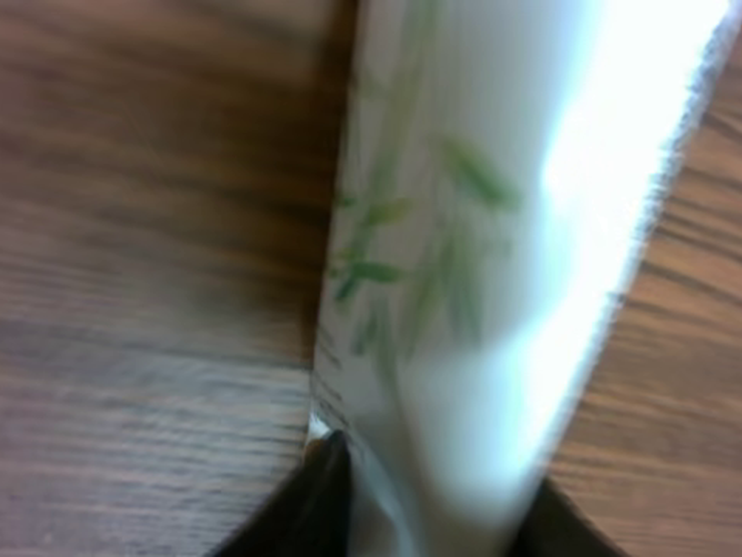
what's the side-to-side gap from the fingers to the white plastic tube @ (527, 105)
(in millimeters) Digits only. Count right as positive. 20
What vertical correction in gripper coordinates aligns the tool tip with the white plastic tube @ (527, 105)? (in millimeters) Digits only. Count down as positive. -62
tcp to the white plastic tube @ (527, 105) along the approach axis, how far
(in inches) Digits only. 0.8
